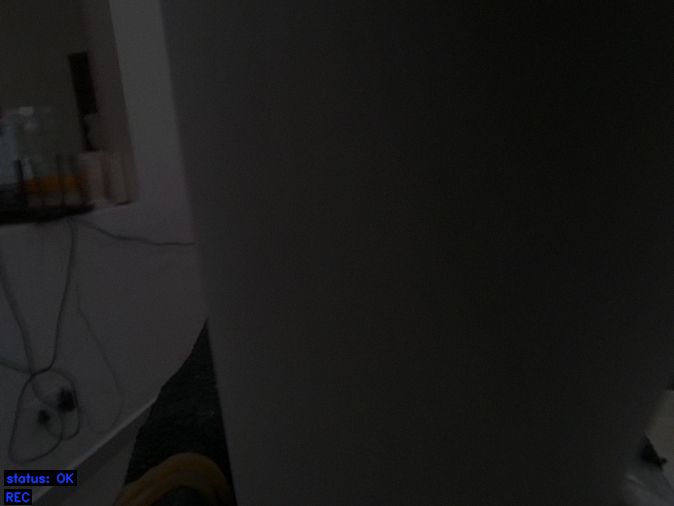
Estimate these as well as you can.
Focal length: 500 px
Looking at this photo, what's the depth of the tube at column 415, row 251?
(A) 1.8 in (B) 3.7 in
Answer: A
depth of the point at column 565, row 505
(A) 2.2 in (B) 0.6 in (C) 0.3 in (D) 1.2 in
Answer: A
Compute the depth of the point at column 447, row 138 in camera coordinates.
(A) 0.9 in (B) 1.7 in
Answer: B
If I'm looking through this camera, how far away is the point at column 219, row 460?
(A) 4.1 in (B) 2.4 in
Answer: B
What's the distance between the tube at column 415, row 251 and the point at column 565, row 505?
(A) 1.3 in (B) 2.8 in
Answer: A
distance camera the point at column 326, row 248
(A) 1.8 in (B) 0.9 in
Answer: A
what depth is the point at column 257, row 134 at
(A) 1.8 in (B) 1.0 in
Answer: A
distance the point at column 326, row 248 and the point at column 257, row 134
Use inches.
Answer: 0.5 in
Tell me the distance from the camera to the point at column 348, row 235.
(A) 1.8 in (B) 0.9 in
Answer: A
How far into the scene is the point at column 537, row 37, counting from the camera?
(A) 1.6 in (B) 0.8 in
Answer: A
